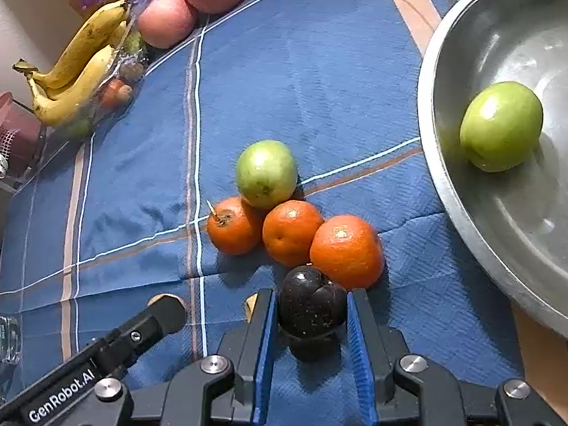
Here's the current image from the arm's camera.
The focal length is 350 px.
depth to the steel plate	12.1 cm
true width of the green apple	3.6 cm
further back: the dark purple mangosteen or the green apple	the green apple
